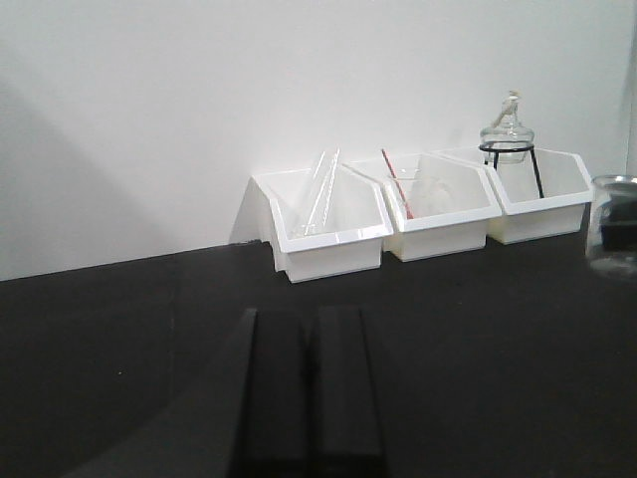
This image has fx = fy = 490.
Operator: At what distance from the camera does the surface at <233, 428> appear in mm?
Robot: Approximately 72 millimetres.
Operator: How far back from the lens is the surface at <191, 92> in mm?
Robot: The depth is 749 millimetres.
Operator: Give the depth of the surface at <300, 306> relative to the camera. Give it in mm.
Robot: Close to 587 millimetres.
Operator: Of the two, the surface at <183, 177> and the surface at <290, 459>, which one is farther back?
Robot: The surface at <183, 177> is deeper.
